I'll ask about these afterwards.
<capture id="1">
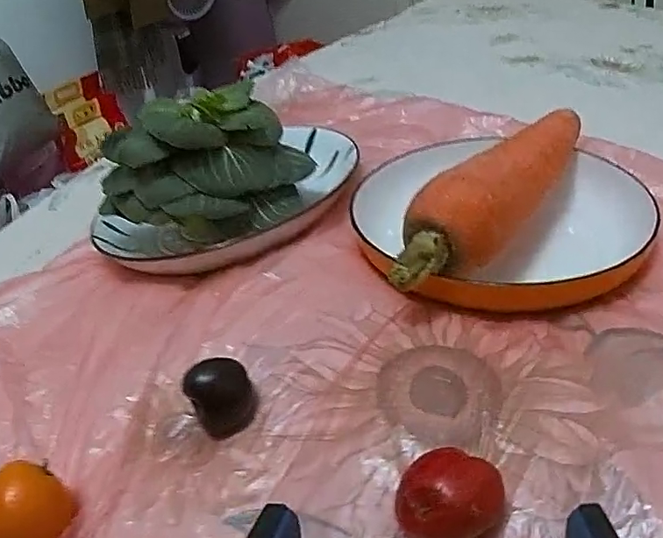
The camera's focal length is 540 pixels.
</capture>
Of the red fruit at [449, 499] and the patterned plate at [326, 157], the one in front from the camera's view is the red fruit.
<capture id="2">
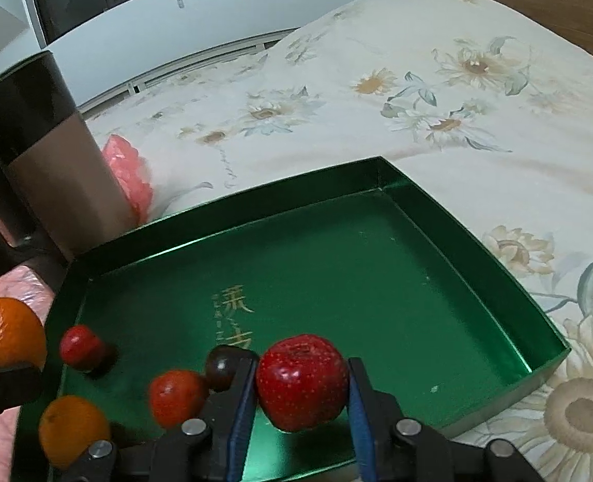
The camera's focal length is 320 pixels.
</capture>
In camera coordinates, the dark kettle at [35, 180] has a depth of two hundred millimetres.
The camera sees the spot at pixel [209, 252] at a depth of two hundred fifty-three millimetres.
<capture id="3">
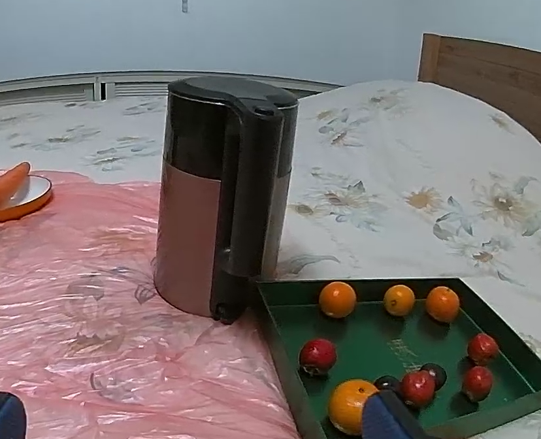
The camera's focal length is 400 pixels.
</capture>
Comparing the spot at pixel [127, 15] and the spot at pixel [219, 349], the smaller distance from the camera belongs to the spot at pixel [219, 349].
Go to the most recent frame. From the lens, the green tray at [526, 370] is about three hundred seventy-six millimetres away.
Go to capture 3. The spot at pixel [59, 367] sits two hundred ninety millimetres from the camera.
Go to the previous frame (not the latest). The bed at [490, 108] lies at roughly three hundred sixty millimetres from the camera.
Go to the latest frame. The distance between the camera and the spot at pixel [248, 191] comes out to three hundred fifteen millimetres.
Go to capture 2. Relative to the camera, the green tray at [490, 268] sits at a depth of one hundred fifty-six millimetres.
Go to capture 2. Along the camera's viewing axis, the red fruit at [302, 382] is ninety-four millimetres out.
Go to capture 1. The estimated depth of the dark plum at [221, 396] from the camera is two hundred millimetres.
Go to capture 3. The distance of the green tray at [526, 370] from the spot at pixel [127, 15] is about two thousand one hundred seventeen millimetres.
